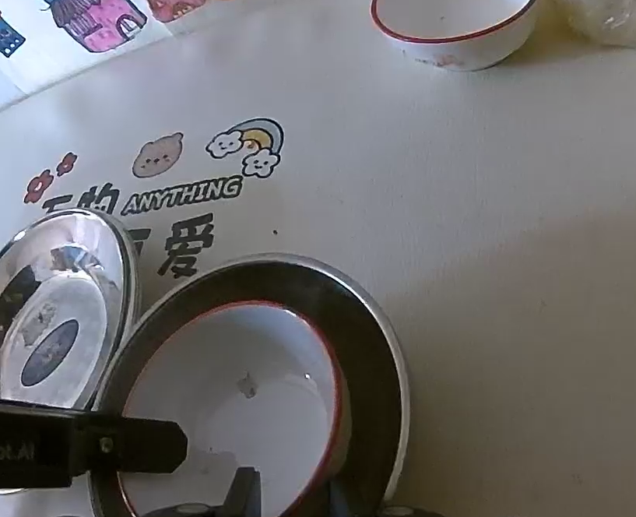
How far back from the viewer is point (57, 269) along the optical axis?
0.323 meters

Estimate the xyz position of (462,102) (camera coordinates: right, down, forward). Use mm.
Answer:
(73, -80, 278)

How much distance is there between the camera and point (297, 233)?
0.915 feet

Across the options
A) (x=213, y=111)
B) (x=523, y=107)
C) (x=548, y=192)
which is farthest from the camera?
(x=213, y=111)

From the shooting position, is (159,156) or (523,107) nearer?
(523,107)

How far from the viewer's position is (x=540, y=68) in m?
0.268

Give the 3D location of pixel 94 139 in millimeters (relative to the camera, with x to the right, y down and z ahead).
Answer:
(-168, -94, 410)

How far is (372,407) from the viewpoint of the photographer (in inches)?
5.83

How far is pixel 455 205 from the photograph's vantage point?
0.820 ft

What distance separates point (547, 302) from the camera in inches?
8.28

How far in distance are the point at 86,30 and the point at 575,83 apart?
38.7 centimetres

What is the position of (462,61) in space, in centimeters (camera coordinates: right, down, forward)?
(7.1, -9.8, 26.5)

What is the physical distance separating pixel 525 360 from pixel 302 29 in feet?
0.869

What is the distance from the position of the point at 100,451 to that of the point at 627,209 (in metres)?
0.216

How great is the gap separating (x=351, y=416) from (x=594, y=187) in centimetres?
15.3

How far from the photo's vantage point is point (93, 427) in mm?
150

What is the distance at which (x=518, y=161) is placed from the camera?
24.7 centimetres

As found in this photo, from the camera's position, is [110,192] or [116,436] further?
[110,192]

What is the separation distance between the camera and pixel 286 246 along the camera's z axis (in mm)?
278

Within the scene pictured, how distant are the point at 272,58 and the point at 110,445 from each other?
0.919 ft

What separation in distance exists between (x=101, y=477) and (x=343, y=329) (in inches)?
3.37

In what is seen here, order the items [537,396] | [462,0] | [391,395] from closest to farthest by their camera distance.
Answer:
[391,395] → [537,396] → [462,0]

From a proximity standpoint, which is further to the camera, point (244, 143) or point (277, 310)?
point (244, 143)
